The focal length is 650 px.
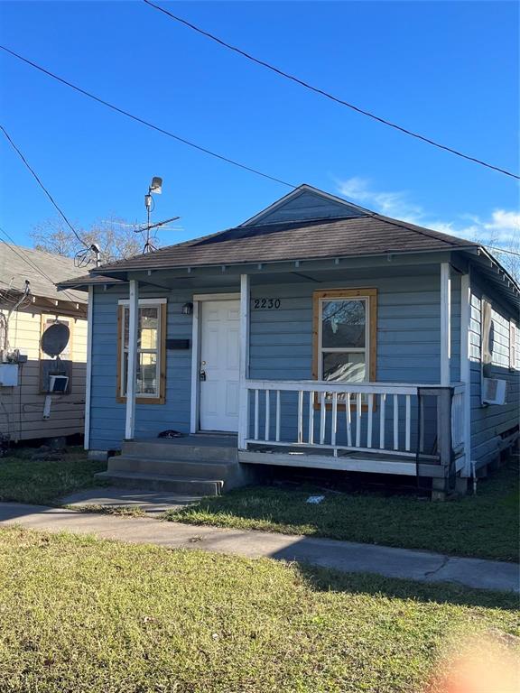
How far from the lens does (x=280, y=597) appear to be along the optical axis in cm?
423

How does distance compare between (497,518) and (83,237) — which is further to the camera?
(83,237)

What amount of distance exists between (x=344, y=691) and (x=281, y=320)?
6823 mm

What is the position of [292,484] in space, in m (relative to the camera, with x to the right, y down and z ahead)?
(0.44, 1.85, 8.73)

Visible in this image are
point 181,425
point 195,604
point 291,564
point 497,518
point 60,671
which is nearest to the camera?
point 60,671

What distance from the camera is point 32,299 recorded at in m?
12.2

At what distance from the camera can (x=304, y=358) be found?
30.8 feet

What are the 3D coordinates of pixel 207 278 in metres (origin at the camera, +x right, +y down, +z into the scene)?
(-0.77, -1.00, 9.50)

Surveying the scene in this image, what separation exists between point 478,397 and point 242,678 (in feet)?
23.5

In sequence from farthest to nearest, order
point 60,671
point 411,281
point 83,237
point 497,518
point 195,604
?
1. point 83,237
2. point 411,281
3. point 497,518
4. point 195,604
5. point 60,671

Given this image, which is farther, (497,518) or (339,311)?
(339,311)

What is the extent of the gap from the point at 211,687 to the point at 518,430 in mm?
12488

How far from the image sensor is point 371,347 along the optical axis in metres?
8.88

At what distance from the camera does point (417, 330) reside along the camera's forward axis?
865 centimetres

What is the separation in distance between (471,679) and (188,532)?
3482 millimetres

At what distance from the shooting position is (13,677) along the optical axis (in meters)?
3.16

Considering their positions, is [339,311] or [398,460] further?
[339,311]

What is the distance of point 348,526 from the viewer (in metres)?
6.28

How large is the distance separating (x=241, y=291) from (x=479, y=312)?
353 centimetres

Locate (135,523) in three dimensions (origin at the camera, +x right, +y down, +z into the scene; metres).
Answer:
(-1.25, 1.78, 6.54)

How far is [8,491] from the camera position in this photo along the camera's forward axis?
793 centimetres

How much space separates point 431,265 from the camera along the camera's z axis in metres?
8.16

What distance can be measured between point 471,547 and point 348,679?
2838 millimetres
